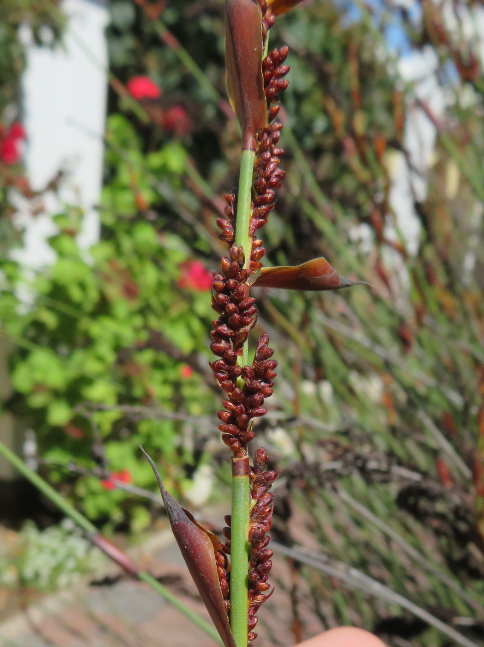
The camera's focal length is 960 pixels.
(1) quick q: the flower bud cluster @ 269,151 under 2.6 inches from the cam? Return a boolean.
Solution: false
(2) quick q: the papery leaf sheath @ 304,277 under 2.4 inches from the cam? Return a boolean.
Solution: false
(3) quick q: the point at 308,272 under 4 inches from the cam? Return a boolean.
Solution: false
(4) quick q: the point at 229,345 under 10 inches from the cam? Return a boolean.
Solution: true
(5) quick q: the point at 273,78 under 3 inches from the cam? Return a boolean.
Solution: false
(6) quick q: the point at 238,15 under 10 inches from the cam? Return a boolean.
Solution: true
